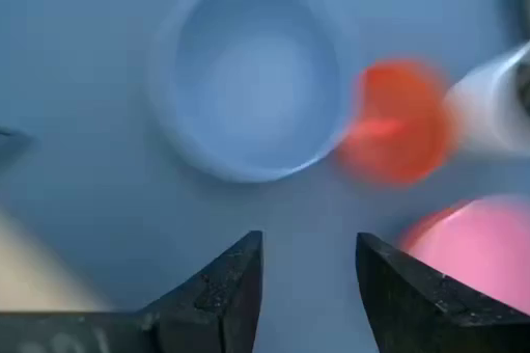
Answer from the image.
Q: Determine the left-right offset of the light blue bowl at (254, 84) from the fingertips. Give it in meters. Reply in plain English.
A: For the fingers to line up with the light blue bowl at (254, 84), the hand should shift 0.03 meters left.
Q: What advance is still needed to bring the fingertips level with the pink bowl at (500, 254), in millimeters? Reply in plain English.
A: Along the tool axis, the pink bowl at (500, 254) sits beyond the tool tip by 170 millimeters.
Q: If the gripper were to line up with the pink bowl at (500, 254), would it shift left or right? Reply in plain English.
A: Horizontally, the pink bowl at (500, 254) is offset from the gripper to the right.
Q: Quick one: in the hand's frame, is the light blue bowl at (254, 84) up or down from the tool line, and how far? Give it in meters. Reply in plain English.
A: The TCP, moving up or down in the tool frame to center on the light blue bowl at (254, 84), needs to go 0.04 meters up.
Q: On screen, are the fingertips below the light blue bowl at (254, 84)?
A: Yes.
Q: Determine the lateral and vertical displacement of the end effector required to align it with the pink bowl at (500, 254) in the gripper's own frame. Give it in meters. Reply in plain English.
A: In the gripper frame, pointing the fingers straight at the pink bowl at (500, 254) calls for a shift of 0.20 meters right and 0.11 meters down.
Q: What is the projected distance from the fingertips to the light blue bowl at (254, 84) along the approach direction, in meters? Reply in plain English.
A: Projected onto the approach axis, the distance from the fingertips to the light blue bowl at (254, 84) comes to 0.23 meters.
